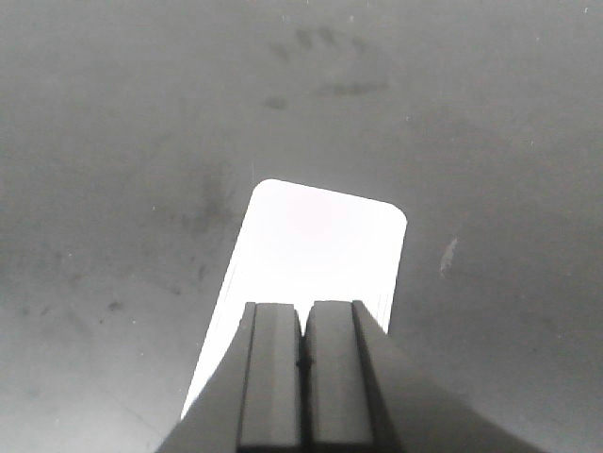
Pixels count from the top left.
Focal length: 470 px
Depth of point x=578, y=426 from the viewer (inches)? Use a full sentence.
Point x=578, y=426 sits 14.3 inches from the camera.
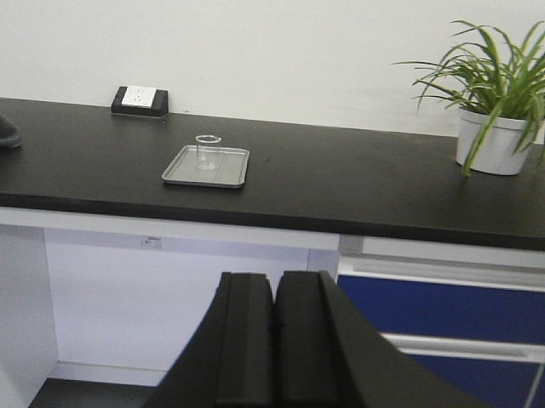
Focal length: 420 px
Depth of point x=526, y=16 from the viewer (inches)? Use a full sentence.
Point x=526, y=16 sits 48.5 inches from the camera.
